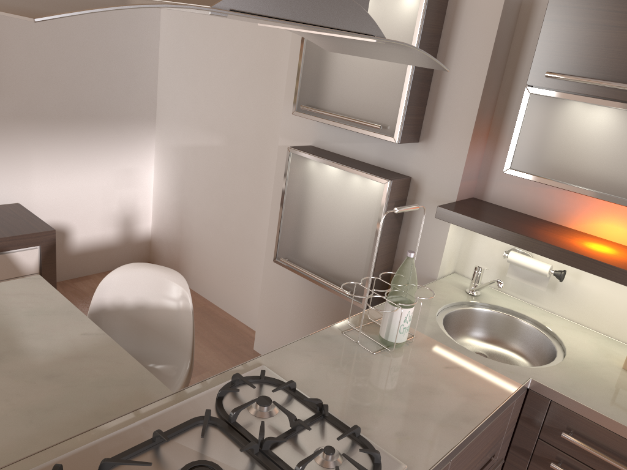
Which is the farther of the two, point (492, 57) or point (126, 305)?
point (126, 305)

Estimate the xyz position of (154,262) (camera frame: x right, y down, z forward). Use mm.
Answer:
(-1220, 214, 4168)

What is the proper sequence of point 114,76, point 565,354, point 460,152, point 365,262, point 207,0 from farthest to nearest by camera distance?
point 114,76
point 365,262
point 460,152
point 565,354
point 207,0

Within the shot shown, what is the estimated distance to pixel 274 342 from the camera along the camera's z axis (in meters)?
3.12

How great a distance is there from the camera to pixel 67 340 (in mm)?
1776

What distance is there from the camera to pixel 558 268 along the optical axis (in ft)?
6.97

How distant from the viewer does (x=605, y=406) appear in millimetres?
1602

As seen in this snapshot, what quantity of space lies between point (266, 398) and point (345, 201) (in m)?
1.20

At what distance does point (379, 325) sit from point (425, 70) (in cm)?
102

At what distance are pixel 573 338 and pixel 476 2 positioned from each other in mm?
1294

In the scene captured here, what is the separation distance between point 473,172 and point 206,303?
216cm

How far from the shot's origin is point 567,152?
1.75 metres

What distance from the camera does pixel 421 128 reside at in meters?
2.26

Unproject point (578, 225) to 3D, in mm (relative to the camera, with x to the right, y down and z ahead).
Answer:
(1002, -36, 2049)

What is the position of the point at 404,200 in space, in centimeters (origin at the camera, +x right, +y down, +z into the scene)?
(39, -15, 235)

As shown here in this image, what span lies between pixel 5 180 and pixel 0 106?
1.43ft

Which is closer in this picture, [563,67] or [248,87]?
[563,67]

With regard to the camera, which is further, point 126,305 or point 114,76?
point 114,76

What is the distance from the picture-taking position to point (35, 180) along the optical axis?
337 cm

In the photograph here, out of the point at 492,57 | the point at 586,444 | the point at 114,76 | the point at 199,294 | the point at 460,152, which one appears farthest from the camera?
the point at 199,294

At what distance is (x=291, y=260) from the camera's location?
106 inches

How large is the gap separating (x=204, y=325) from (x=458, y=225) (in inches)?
77.1

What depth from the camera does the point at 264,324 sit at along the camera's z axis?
3.16 meters
